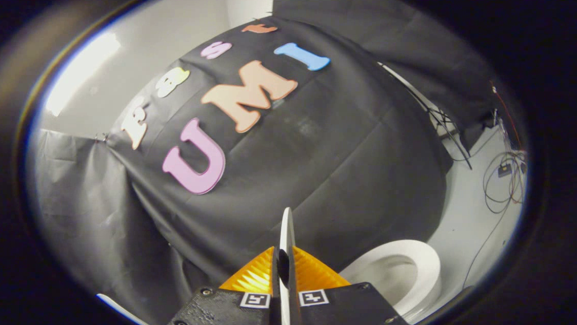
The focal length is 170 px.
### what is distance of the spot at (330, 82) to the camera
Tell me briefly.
The spot at (330, 82) sits 58.3 cm from the camera.

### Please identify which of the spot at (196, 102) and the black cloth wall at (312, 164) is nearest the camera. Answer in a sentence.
Of the two, the spot at (196, 102) and the black cloth wall at (312, 164), the one nearest the camera is the black cloth wall at (312, 164).

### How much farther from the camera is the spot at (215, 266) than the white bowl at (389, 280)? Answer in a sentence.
The depth gap between the white bowl at (389, 280) and the farther spot at (215, 266) is 19.2 cm.

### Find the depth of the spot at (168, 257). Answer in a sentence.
The distance between the camera and the spot at (168, 257) comes out to 38.9 cm.

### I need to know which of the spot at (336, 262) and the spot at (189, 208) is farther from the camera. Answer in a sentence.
Of the spot at (336, 262) and the spot at (189, 208), the more remote from the camera is the spot at (189, 208).

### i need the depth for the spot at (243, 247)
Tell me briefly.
The spot at (243, 247) is at a depth of 52.8 cm.

